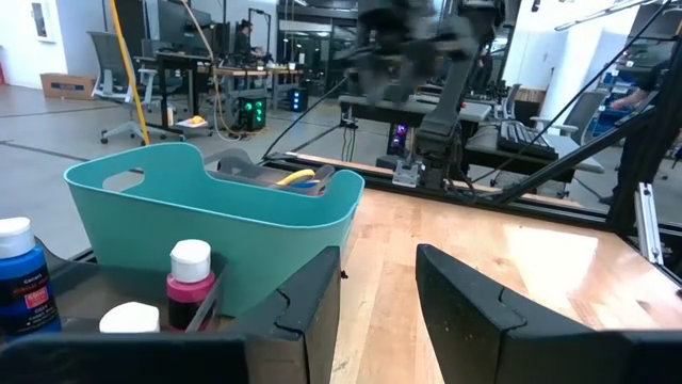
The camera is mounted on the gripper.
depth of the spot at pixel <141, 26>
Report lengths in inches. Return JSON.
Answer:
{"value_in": 137.3}
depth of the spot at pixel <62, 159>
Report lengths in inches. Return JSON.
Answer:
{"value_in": 123.5}
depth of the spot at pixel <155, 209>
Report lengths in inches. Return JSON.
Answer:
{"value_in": 11.3}
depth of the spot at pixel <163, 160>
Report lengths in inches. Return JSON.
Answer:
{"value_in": 17.4}
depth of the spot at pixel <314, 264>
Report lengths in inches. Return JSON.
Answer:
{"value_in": 3.6}
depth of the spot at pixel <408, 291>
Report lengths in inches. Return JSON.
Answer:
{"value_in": 16.1}
